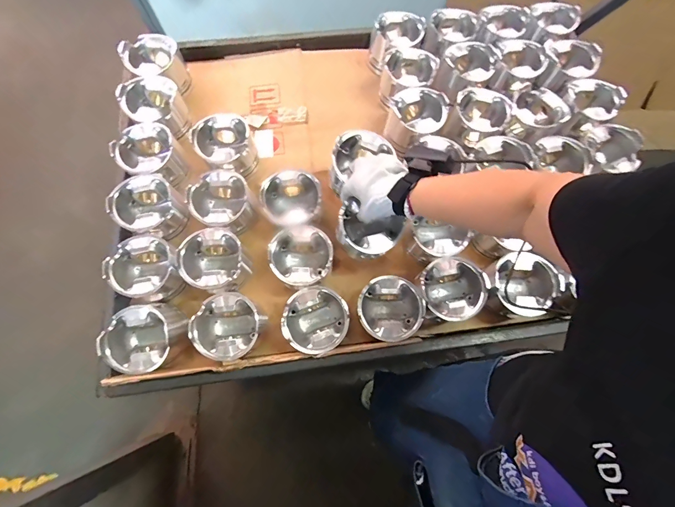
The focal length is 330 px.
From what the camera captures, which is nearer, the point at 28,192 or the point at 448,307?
the point at 448,307

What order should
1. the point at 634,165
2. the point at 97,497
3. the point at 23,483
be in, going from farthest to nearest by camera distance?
the point at 23,483
the point at 97,497
the point at 634,165

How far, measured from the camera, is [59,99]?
1.35 meters

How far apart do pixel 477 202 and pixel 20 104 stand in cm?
182.0

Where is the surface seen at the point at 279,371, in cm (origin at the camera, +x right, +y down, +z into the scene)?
(-10.2, 20.7, 58.4)

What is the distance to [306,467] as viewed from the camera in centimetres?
118.4

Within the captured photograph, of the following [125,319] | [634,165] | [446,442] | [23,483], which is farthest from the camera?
[23,483]

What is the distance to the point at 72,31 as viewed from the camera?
1.57m

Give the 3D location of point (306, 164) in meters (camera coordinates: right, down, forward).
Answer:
(-0.069, -0.197, 0.733)

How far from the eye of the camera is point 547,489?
22.3 cm

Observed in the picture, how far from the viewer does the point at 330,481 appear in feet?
3.86

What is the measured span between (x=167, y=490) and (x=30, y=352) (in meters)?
0.63

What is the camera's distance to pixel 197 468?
1063 mm

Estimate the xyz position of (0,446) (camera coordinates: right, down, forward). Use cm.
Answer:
(-107.3, 61.5, 105.6)

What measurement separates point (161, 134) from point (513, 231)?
0.65m

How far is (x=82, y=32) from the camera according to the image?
62.30 inches

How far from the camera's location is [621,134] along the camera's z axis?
2.144 ft

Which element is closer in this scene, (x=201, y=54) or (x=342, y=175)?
(x=342, y=175)

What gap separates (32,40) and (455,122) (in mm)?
1987

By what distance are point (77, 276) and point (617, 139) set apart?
158.7cm

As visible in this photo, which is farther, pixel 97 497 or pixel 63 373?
pixel 63 373

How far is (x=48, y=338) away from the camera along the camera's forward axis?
109.7 centimetres

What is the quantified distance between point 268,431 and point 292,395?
5.72 inches
